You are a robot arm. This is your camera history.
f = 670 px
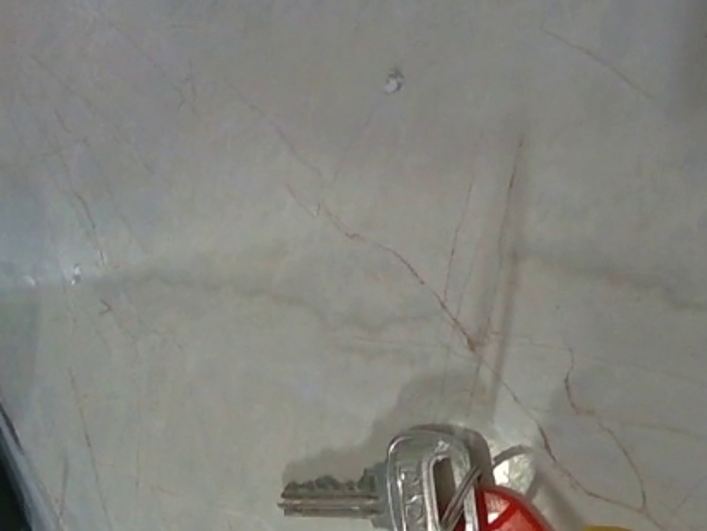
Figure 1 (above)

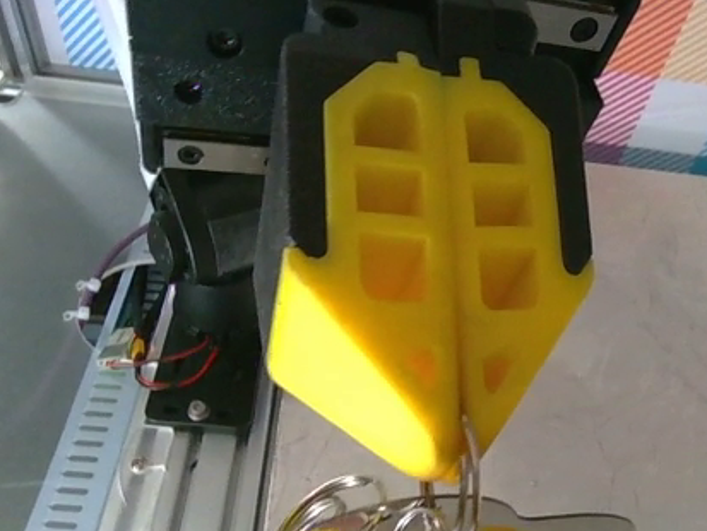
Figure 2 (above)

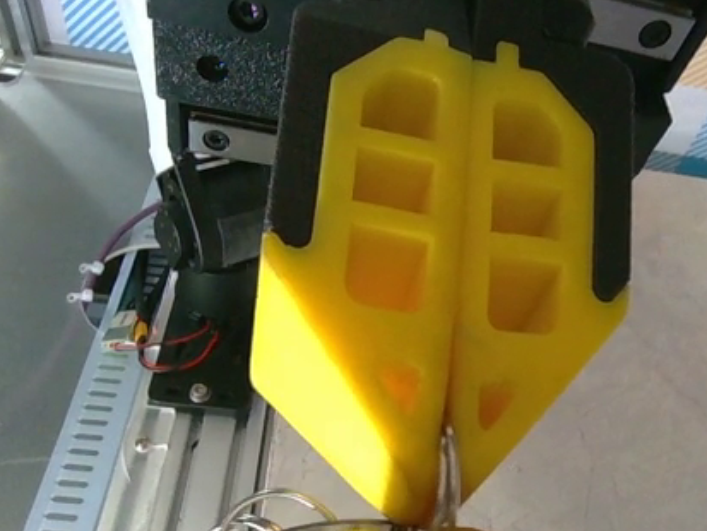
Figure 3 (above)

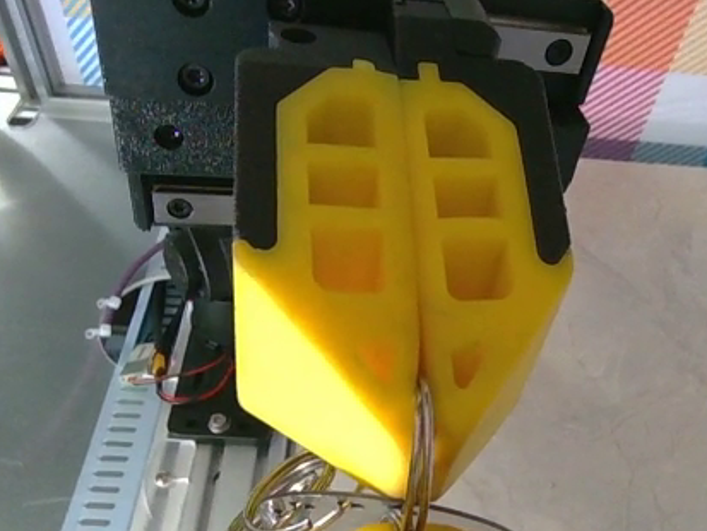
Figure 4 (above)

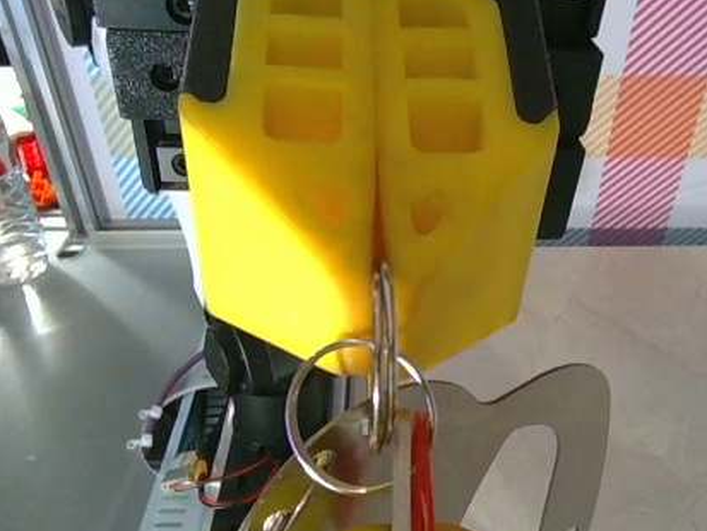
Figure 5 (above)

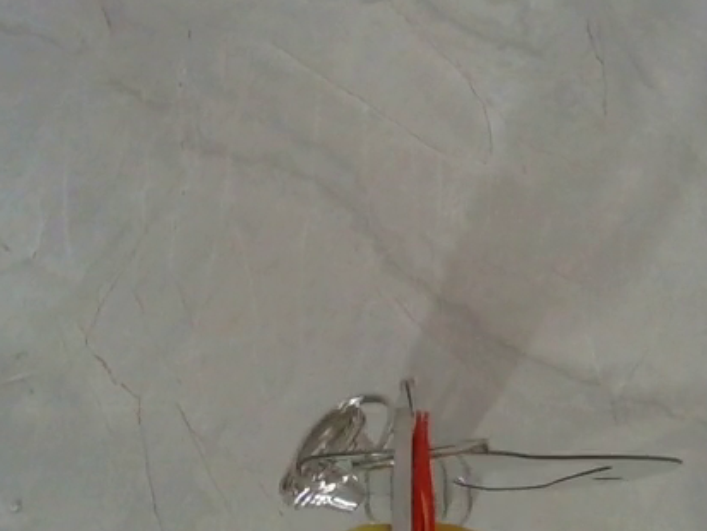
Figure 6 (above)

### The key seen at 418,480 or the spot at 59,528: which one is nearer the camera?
the key seen at 418,480

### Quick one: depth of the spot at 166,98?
32 cm

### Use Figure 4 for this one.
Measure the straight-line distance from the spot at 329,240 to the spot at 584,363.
47 cm

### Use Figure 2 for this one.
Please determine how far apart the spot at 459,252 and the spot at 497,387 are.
2 cm

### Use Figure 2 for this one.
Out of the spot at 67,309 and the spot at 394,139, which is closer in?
the spot at 394,139

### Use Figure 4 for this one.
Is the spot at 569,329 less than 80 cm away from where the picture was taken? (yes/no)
yes

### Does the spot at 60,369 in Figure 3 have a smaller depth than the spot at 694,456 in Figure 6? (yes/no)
no

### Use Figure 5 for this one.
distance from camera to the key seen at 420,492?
7 cm

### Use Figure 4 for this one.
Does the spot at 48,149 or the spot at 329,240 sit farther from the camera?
the spot at 48,149

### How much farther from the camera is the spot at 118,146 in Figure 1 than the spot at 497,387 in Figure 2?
10 cm

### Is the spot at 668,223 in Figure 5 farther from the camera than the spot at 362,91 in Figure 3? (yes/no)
yes

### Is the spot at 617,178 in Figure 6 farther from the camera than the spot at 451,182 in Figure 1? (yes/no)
yes

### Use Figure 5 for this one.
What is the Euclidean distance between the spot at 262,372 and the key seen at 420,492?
33 cm

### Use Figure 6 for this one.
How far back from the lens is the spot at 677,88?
30 cm

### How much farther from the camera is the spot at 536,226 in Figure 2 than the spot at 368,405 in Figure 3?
3 cm

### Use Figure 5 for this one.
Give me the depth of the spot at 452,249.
8 cm

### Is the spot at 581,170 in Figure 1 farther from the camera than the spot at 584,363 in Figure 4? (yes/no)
no

